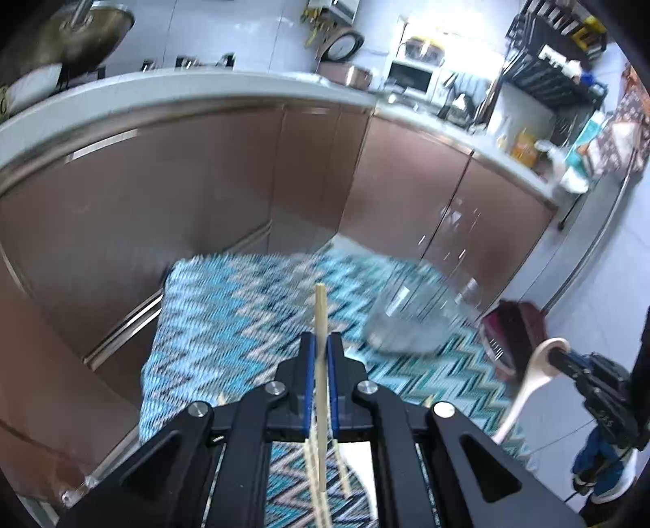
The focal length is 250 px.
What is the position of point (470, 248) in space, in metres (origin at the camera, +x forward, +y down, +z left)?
(0.980, -0.113, -0.672)

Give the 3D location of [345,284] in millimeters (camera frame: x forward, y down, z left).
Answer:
(469, 20, -45)

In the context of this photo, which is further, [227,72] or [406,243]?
[406,243]

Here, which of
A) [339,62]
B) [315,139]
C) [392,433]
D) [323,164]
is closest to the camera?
[392,433]

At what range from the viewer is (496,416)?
0.994 feet

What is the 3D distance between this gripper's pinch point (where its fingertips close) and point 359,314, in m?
0.305

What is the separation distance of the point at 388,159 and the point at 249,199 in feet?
2.294

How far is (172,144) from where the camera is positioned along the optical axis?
285mm

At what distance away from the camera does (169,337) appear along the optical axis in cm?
31.3

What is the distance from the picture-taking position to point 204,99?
0.922 feet

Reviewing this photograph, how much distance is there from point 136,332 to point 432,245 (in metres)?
1.142

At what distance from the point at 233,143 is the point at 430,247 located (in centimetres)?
96.9

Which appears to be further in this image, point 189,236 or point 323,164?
point 323,164

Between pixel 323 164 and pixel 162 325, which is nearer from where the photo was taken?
pixel 162 325

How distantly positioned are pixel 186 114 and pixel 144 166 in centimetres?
9.8

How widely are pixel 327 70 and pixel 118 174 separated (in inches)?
52.40

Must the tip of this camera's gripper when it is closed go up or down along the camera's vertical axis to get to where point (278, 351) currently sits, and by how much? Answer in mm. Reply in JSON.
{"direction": "down", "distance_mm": 78}

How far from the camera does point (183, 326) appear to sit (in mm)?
334

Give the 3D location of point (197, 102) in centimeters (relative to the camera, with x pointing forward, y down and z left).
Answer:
(27.5, -25.6, 18.7)

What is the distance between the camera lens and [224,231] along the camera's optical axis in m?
0.512

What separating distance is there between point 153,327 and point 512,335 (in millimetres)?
1052

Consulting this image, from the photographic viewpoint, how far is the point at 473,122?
3.099 ft

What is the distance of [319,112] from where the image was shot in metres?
0.576

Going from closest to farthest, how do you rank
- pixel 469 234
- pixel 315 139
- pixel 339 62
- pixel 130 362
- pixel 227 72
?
pixel 227 72
pixel 130 362
pixel 315 139
pixel 469 234
pixel 339 62

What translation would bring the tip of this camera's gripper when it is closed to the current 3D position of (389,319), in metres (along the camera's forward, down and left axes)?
(0.197, 0.028, -0.093)

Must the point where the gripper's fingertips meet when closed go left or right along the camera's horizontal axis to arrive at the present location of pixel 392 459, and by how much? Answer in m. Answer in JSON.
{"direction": "right", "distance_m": 0.018}

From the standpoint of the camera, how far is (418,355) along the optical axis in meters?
0.383
